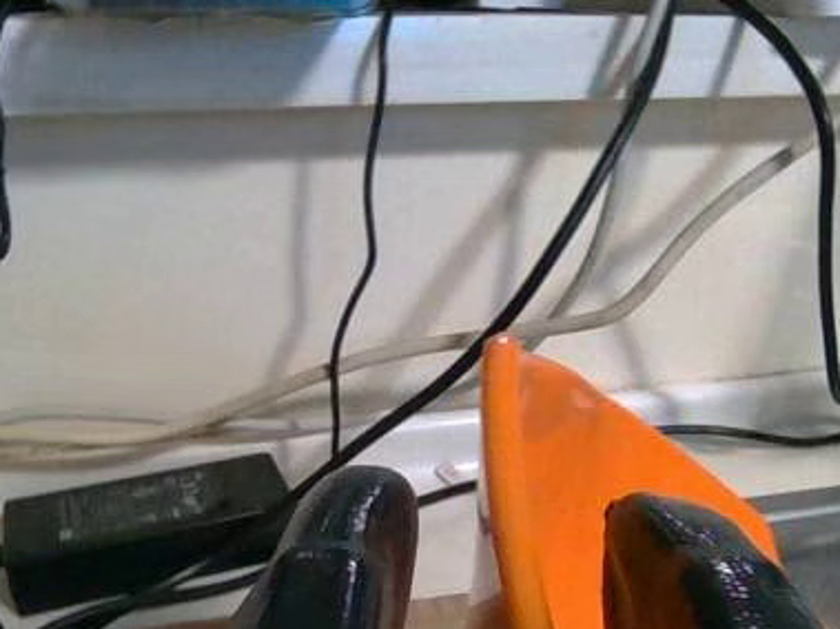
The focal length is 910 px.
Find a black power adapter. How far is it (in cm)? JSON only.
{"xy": [96, 541], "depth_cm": 41.0}
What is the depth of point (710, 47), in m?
0.417
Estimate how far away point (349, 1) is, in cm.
34.1
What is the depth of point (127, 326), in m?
0.436
